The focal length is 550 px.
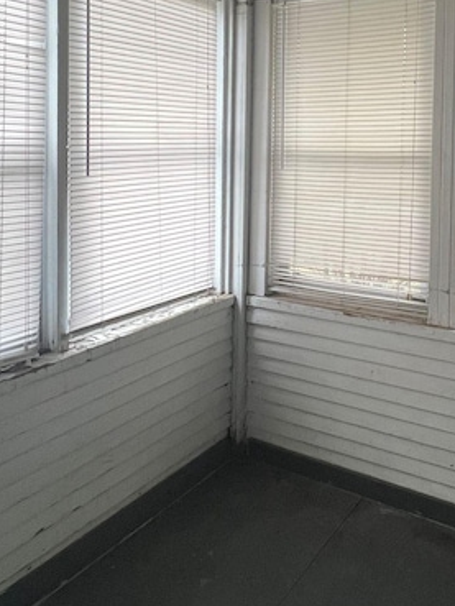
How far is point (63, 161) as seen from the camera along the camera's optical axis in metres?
2.25

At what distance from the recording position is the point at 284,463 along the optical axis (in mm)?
3206

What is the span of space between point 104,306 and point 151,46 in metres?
1.20

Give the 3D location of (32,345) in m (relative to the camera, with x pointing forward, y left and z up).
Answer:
(2.38, 0.72, -0.12)

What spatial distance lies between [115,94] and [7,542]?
173 cm

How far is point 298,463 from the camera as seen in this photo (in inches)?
124

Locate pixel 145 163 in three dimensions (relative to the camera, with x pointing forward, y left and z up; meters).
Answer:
(2.61, 0.38, 0.68)

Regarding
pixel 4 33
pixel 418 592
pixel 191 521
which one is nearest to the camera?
pixel 4 33

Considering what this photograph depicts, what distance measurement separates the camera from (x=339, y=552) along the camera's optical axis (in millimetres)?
2598

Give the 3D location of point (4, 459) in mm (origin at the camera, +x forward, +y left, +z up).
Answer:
(2310, 748, -493)

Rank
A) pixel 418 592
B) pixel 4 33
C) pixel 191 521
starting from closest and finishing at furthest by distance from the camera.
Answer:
pixel 4 33, pixel 418 592, pixel 191 521

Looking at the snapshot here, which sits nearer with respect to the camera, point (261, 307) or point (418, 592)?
point (418, 592)

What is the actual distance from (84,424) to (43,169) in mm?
1043

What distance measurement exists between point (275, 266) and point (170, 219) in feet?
2.12

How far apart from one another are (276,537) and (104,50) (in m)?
2.25

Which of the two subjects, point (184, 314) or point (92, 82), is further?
point (184, 314)

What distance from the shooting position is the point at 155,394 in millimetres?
2851

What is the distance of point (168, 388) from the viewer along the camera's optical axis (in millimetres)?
2909

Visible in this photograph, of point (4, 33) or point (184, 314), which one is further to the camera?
point (184, 314)

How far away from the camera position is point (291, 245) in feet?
9.82

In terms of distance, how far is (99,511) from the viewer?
2710 mm

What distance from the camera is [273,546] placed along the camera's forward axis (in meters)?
2.68

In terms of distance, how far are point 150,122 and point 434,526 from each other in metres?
2.28
